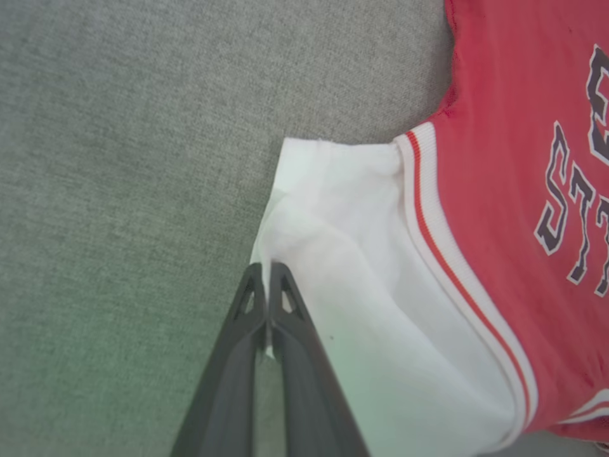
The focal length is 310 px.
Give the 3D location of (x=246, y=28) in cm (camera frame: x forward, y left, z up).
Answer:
(10.6, 2.0, 7.1)

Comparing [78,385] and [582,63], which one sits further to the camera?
[582,63]

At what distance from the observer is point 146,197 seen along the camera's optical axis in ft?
0.319

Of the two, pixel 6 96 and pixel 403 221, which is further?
pixel 403 221

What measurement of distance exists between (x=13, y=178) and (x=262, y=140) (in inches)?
3.08

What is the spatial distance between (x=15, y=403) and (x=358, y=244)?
126mm

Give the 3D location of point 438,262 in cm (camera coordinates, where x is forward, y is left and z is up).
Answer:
(12.4, -5.0, -1.3)

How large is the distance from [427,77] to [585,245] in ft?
0.450

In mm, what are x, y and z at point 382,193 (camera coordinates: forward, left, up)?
(122, -29, 13)

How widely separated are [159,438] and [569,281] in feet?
0.704

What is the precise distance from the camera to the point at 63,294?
0.296 feet

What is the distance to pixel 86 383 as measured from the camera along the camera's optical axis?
96 mm

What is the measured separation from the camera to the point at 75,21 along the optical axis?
8.5 cm

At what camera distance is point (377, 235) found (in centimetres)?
12.3

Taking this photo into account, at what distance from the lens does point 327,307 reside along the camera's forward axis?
115mm

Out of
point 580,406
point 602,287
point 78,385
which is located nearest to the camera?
point 78,385

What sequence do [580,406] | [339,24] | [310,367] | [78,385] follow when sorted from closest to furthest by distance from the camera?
[310,367]
[78,385]
[339,24]
[580,406]

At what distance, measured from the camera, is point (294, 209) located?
11.2 centimetres

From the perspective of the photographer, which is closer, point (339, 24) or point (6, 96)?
point (6, 96)

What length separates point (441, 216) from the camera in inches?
4.98

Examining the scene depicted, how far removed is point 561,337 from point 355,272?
0.128 meters

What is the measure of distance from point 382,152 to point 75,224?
108 mm

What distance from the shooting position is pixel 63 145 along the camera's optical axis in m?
0.087
